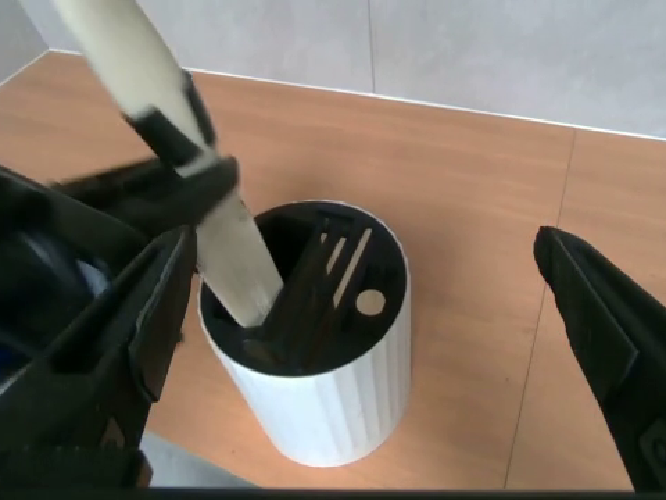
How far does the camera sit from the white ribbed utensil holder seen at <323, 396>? 12.6in
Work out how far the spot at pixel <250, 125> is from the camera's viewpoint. 29.5in
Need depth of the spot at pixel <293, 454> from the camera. 16.1in
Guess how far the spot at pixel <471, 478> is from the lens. 15.3in
